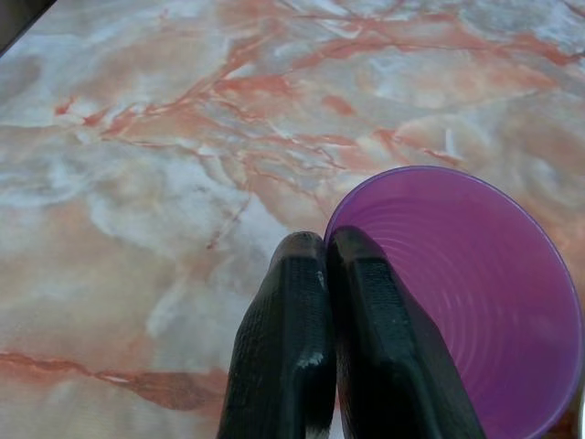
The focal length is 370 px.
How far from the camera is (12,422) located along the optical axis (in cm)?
16.1

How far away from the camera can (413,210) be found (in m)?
0.13

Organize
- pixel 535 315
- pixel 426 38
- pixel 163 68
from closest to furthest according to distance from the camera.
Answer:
1. pixel 535 315
2. pixel 163 68
3. pixel 426 38

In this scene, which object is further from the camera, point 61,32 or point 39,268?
point 61,32

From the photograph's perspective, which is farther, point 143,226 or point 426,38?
point 426,38

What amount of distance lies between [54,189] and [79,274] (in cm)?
6.4

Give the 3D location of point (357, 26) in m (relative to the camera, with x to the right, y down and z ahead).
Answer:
(0.062, -0.196, 0.375)

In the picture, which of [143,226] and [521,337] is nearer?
[521,337]

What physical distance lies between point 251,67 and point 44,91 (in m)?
0.16

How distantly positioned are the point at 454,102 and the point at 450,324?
25.0cm

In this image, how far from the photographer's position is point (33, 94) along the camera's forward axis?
26.9 centimetres

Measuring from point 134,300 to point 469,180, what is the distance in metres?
0.17

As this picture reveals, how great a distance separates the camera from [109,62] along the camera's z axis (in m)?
0.30

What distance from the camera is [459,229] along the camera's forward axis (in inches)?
5.16

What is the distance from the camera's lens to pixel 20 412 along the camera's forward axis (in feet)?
0.54

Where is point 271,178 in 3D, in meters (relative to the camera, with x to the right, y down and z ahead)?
(-0.017, -0.028, 0.251)

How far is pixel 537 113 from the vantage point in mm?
332

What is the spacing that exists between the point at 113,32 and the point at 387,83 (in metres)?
0.24

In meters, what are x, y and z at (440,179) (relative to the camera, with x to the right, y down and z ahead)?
(0.048, -0.013, 0.124)

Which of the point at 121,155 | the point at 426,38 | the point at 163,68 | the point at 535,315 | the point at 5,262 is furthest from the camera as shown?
the point at 426,38

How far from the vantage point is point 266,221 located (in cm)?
23.2

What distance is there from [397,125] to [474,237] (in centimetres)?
18.8

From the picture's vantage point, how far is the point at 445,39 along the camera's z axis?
0.38m
